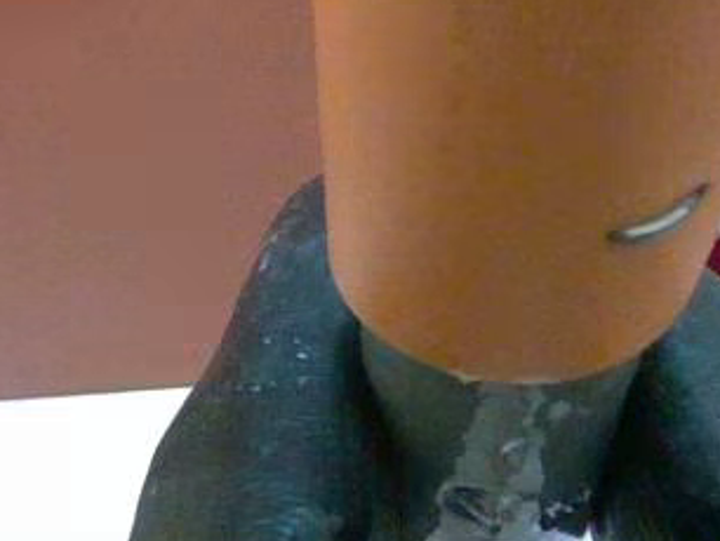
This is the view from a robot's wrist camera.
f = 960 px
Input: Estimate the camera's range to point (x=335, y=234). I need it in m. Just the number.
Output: 0.064
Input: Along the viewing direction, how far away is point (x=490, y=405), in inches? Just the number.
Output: 2.5
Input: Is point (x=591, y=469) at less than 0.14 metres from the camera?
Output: Yes.
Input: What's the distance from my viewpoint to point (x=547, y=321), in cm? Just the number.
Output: 5.9
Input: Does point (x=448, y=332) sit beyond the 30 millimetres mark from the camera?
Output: Yes.
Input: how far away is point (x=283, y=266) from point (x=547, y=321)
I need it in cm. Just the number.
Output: 2.3
